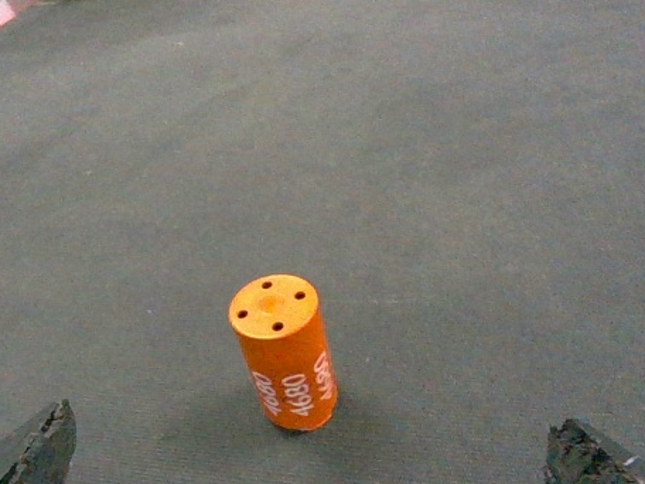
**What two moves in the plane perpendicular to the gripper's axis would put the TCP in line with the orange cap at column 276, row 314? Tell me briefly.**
Shift 0.6 centimetres to the right and 8.0 centimetres down.

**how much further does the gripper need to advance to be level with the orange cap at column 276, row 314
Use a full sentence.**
To be level with the orange cap at column 276, row 314, the gripper must still advance 15.5 centimetres.

